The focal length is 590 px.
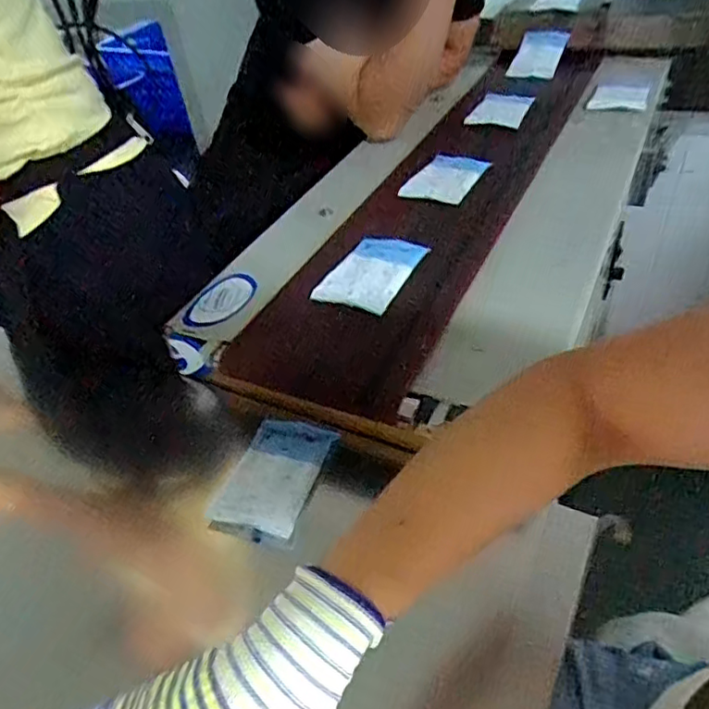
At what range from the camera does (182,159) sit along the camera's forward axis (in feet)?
5.76

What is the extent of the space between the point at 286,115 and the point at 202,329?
2.007 feet

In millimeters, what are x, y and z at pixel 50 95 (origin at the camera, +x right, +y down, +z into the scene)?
(-269, -229, 523)

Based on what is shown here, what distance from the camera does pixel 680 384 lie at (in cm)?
28.9

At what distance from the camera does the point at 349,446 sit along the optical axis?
24.85 inches

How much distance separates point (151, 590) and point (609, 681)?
0.69 meters

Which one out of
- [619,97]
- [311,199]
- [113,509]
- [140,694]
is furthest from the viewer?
[311,199]

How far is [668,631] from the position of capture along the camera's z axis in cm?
60.8

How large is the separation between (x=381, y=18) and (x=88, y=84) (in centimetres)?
35.6

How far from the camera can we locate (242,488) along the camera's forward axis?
55.1 cm

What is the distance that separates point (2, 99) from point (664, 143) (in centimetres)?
122.9

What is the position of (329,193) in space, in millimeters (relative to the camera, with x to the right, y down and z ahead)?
(-47, -295, 1087)

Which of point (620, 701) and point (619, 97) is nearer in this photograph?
point (620, 701)

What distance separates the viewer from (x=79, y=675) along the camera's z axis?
0.98m

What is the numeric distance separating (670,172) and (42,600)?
1.49 metres

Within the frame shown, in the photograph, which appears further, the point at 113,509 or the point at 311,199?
the point at 311,199

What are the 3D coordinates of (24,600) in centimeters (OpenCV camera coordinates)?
(-53.3, 39.7, 95.5)

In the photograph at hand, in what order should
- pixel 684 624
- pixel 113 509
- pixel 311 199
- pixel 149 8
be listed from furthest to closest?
pixel 149 8 > pixel 311 199 > pixel 113 509 > pixel 684 624

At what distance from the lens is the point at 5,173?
529mm

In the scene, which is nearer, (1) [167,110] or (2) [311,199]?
(2) [311,199]

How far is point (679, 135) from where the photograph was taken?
127.5cm

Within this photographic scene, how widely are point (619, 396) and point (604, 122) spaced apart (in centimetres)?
88.7

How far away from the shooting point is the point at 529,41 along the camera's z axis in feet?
3.60
